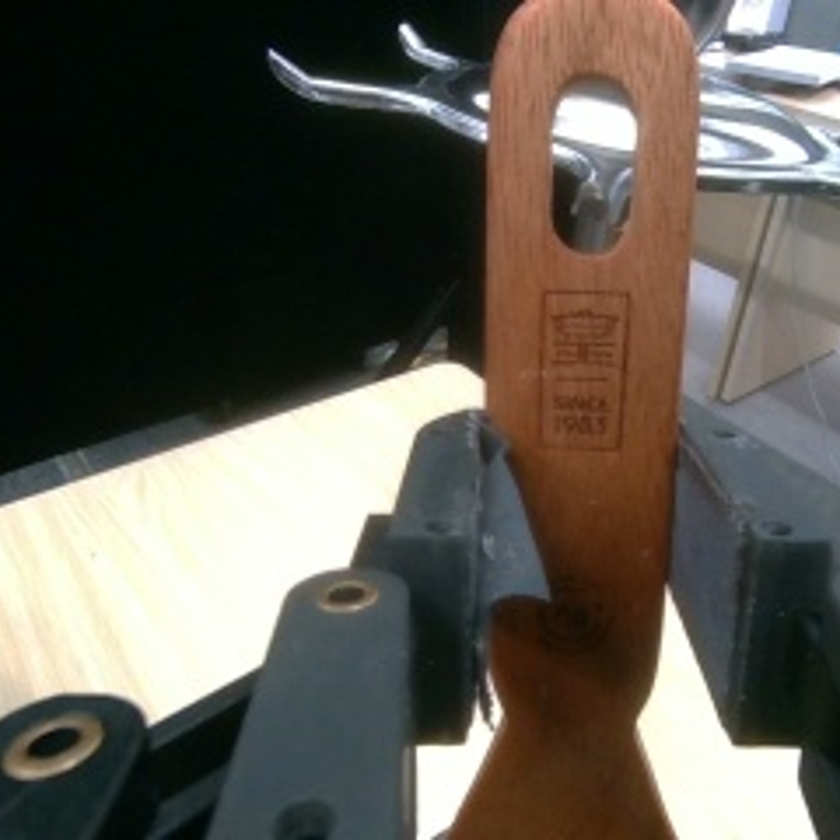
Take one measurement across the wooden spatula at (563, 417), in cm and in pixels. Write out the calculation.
Actual size ≈ 2.3 cm
Opposite edges: (490, 415), (675, 422)
Size in the image = sqrt((675 - 490)^2 + (422 - 415)^2) = 185 px
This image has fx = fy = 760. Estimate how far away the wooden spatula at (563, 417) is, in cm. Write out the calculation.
Distance = focal length * actual size / size in the image = 760 * 2.3 / 185 = 9.4 cm
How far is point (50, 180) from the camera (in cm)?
87.1
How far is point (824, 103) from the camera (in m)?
1.52
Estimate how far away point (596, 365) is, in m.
0.09
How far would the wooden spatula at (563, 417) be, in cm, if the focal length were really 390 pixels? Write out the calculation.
Distance = focal length * actual size / size in the image = 390 * 2.3 / 185 = 4.8 cm
